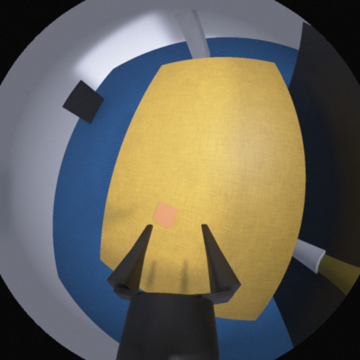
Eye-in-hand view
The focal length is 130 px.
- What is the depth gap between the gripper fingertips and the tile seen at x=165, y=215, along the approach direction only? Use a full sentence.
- The fingertips would come level with the tile seen at x=165, y=215 after a forward move of 165mm.
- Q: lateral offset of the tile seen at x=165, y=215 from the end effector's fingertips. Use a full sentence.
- Seen from the wrist camera, the tile seen at x=165, y=215 is offset from the fingertips by 39mm left.
